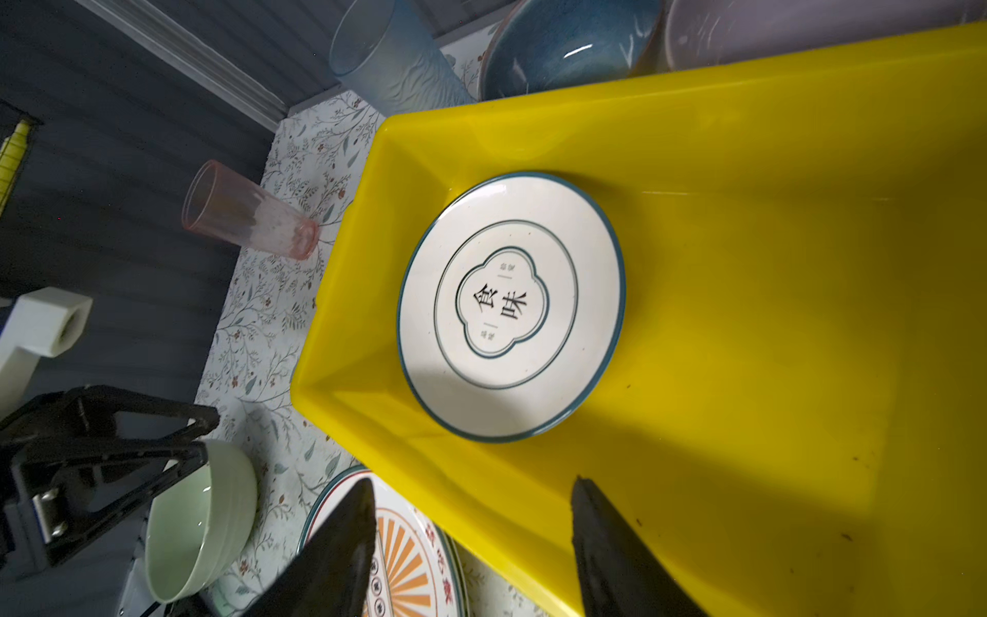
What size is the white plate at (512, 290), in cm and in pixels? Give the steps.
True span ≈ 19.4 cm
Opposite edges: (468, 437), (554, 177)
Span in pixels = √((554 - 468)² + (437 - 177)²) = 274 px
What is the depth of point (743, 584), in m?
0.180
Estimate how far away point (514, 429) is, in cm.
23.8
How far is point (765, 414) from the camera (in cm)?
19.2
